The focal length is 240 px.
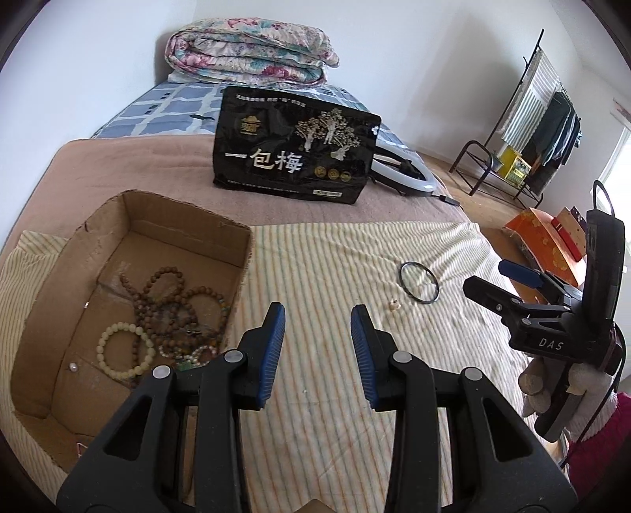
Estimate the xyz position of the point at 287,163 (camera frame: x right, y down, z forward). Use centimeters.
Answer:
(-4.1, -12.3, 33.6)

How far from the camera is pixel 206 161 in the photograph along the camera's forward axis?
371mm

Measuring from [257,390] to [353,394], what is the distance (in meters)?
0.18

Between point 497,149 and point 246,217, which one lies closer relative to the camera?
point 246,217

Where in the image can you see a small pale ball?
[72, 367]

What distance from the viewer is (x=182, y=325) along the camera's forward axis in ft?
0.62

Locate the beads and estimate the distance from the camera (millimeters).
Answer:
[174,300], 197 millimeters

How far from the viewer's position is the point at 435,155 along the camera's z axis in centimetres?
189.7

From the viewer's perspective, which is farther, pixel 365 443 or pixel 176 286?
pixel 176 286

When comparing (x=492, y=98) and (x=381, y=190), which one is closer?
(x=381, y=190)

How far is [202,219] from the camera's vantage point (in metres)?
0.22

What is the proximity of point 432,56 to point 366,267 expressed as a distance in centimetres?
181.5

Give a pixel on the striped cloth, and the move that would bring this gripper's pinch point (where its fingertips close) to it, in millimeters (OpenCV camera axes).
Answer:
[335, 395], offset (18, 100, 66)

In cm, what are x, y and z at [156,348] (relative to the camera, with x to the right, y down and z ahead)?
(-14.0, 8.7, 16.8)

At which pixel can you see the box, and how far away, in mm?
(189,221), 220 mm

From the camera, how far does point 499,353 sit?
0.911 ft

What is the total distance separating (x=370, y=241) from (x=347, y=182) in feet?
0.32

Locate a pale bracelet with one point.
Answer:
[124,349]

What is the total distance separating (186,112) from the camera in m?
0.52

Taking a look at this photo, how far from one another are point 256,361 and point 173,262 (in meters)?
0.20

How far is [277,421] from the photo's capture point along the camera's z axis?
0.548ft

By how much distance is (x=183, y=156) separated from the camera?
366mm

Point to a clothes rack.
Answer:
(529, 130)
